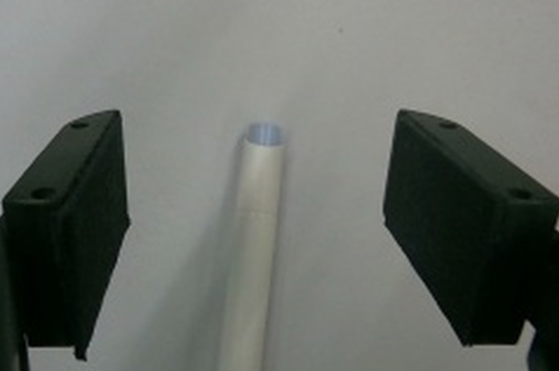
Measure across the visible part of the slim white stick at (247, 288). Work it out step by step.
Real size: about 1.3 cm
Edge pixels: (227, 287), (270, 291)
Apparent size = sqrt((270 - 227)^2 + (291 - 287)^2) = 43 px
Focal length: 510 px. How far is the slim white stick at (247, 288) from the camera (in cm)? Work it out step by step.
Depth = focal length * real size / apparent size = 510 * 1.3 / 43 = 15.4 cm
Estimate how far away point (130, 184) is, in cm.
16.8
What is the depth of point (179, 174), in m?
0.169
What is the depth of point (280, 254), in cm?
16.4
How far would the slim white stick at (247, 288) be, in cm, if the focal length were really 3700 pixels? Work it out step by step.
Depth = focal length * real size / apparent size = 3700 * 1.3 / 43 = 111.9 cm
